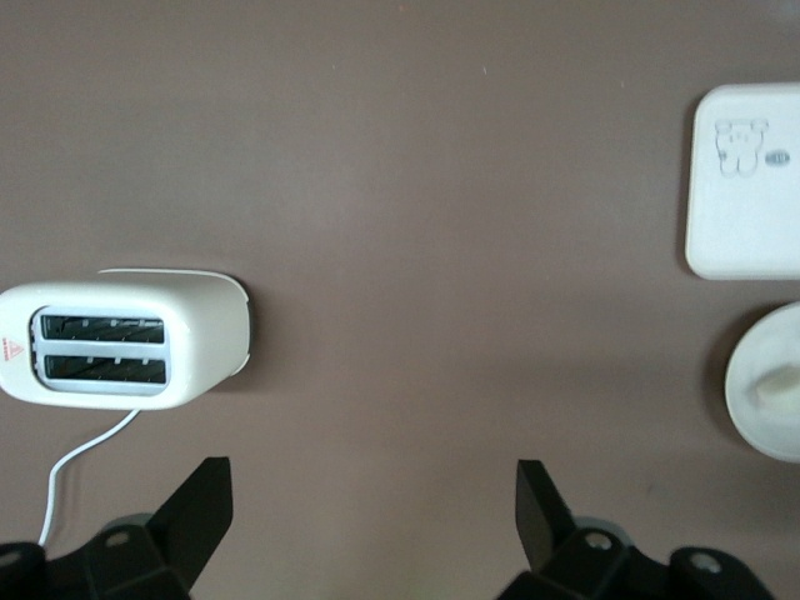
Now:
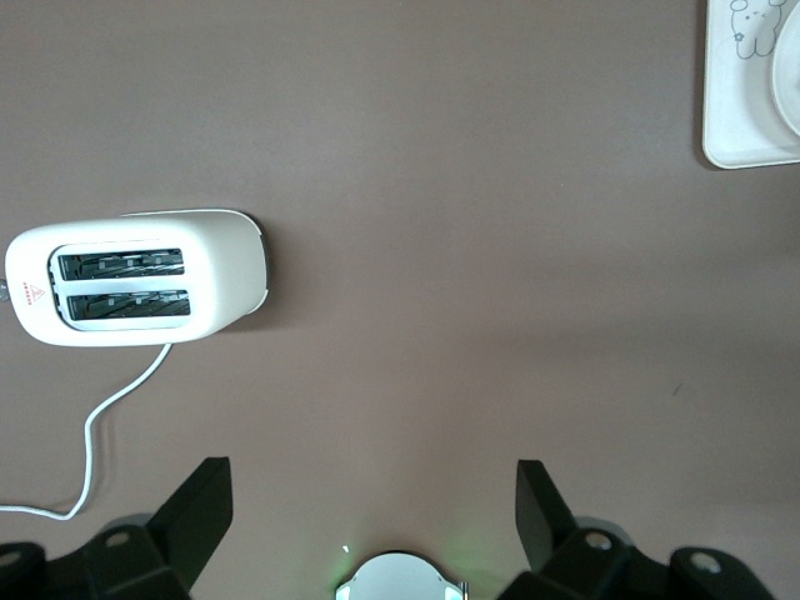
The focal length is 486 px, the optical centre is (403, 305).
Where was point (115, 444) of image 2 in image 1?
[79, 493]
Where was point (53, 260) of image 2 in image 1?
[35, 319]
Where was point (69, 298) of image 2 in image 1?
[47, 356]
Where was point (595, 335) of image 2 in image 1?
[571, 428]
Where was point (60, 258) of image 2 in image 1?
[43, 317]
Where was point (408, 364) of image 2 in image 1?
[382, 440]
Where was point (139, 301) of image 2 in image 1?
[118, 360]
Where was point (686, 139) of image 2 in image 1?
[670, 247]
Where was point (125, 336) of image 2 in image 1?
[98, 399]
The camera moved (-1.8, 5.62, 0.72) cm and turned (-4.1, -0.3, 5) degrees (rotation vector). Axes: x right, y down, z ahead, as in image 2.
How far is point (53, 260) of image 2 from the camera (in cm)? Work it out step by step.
Same point in image 1: (35, 319)
Lens distortion: small
Corrected for the turn = (35, 319) rotated by (4.1, 0.3, -5) degrees = (41, 316)
Disparity in y = 316 - 260 = 56 px
Pixels from centre = 316 - 305 = 11 px
Depth = (focal length * move down - pixels from centre * move ahead) / disparity = (486 * 5.62 - 11 * 0.72) / 56 = (2731.32 - 7.92) / 56 = 2723.4 / 56 = 48.6 cm
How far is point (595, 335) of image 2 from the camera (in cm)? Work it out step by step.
Same point in image 1: (571, 428)
Lens distortion: small
Corrected for the turn = (571, 428) rotated by (4.1, 0.3, -5) degrees = (580, 377)
Disparity in y = 377 - 335 = 42 px
Pixels from centre = 377 - 305 = 72 px
Depth = (focal length * move down - pixels from centre * move ahead) / disparity = (486 * 5.62 - 72 * 0.72) / 42 = (2731.32 - 51.84) / 42 = 2679.48 / 42 = 63.8 cm
